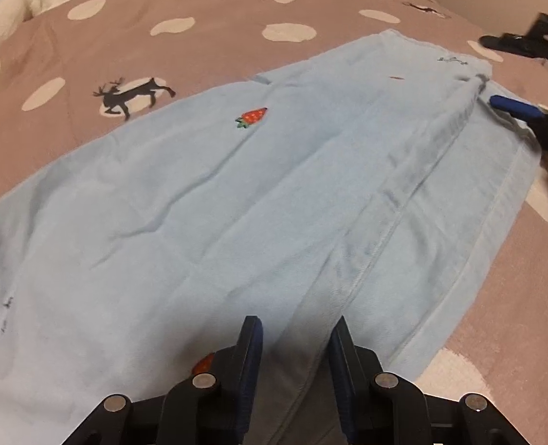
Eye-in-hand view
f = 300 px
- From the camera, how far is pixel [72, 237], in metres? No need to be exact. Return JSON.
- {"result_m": 0.15}
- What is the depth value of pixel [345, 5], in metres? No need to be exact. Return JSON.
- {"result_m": 0.39}
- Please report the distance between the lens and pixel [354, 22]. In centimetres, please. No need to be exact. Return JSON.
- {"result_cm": 34}
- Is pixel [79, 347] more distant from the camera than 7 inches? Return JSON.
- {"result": false}
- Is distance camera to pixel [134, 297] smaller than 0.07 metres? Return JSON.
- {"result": false}
